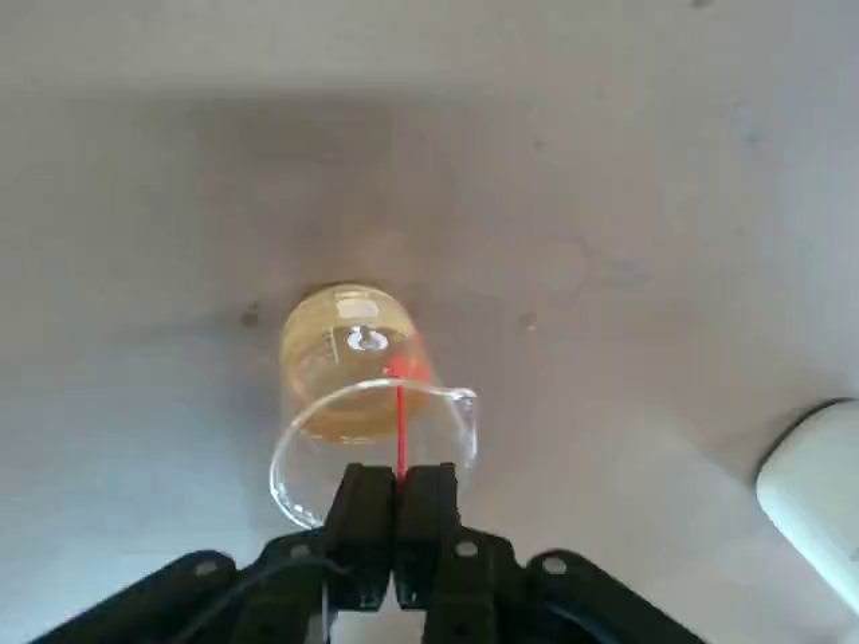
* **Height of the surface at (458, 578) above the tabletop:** 0.185m.
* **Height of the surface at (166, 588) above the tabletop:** 0.176m.
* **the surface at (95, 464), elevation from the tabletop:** 0.000m.
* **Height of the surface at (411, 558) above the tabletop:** 0.172m.
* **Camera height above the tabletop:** 0.238m.
